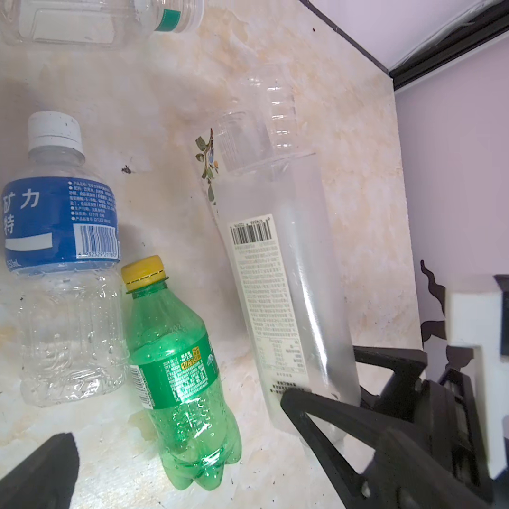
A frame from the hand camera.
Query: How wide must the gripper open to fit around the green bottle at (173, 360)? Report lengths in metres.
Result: About 0.058 m.
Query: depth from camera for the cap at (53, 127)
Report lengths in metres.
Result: About 0.192 m.
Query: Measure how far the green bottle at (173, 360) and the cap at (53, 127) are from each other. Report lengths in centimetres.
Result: About 15.6 cm.
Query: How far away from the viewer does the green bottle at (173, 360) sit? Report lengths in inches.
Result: About 8.4 in.
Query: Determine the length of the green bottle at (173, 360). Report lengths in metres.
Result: About 0.166 m.
